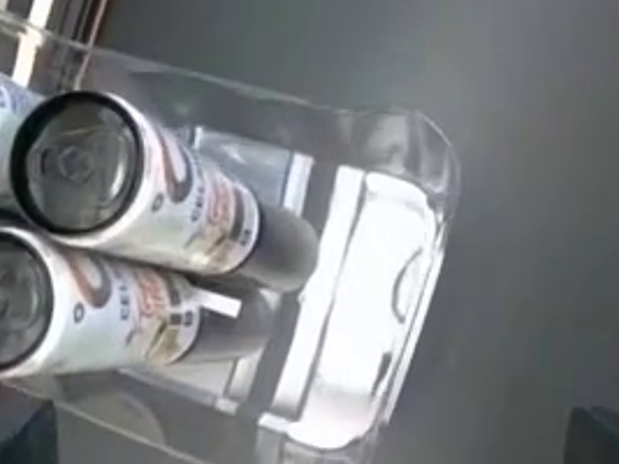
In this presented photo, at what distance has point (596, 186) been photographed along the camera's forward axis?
387 mm

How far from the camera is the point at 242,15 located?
1.438 feet

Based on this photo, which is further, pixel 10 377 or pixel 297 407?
pixel 297 407

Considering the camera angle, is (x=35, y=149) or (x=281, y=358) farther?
(x=281, y=358)

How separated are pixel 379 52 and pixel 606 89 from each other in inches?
4.54

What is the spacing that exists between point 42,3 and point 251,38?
0.129m

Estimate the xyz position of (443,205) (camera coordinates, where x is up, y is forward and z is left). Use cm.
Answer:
(1.3, 40.0, -6.8)

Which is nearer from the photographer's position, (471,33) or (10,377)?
(10,377)

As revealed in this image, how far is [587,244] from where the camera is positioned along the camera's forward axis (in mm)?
384

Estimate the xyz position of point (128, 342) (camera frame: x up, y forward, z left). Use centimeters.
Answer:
(-5.0, 32.9, 8.2)

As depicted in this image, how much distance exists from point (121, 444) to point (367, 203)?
197mm

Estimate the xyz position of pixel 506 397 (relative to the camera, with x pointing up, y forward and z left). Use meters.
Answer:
(-0.084, 0.382, -0.099)

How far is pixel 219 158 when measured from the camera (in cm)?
42.6

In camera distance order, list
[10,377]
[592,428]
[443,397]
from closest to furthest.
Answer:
[592,428]
[10,377]
[443,397]

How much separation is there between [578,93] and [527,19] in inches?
1.84

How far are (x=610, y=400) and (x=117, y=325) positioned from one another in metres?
0.240

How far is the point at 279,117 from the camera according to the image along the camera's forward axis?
0.424 meters

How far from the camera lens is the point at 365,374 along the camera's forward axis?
0.397 metres

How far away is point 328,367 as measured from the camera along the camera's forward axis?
1.316ft

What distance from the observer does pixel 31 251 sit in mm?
270

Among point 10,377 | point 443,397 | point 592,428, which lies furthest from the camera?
point 443,397

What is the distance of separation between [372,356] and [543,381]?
86 mm

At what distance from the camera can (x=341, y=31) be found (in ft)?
1.394
